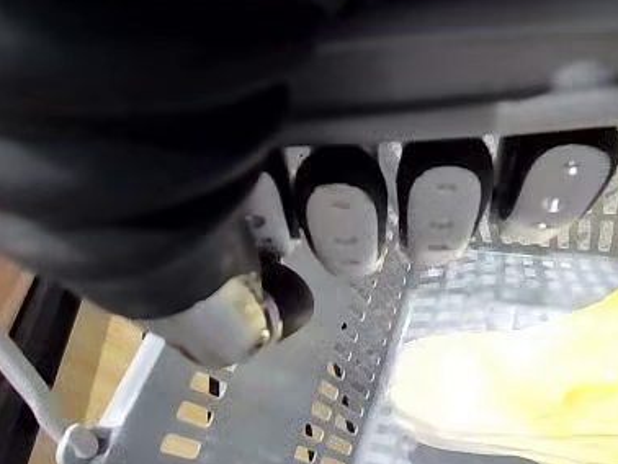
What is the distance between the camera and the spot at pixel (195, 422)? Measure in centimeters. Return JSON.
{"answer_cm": 20.3}
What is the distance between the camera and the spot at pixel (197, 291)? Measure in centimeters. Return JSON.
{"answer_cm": 8.1}
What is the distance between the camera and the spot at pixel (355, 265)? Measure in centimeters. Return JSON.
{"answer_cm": 10.6}
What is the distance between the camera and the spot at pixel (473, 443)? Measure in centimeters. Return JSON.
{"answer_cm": 24.8}
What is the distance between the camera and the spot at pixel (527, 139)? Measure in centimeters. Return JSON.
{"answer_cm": 8.1}
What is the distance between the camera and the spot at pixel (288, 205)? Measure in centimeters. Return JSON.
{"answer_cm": 9.4}
